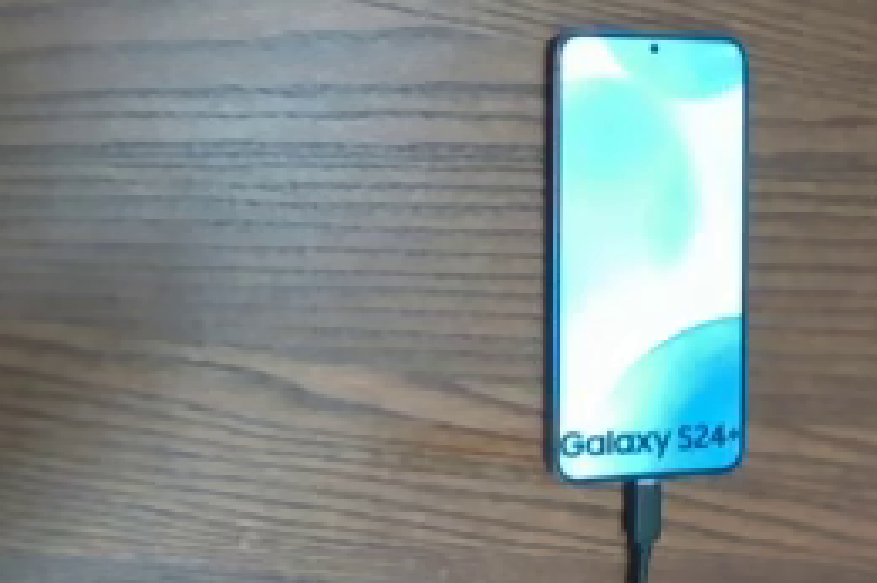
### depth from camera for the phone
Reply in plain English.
Somewhere near 15.2 inches.

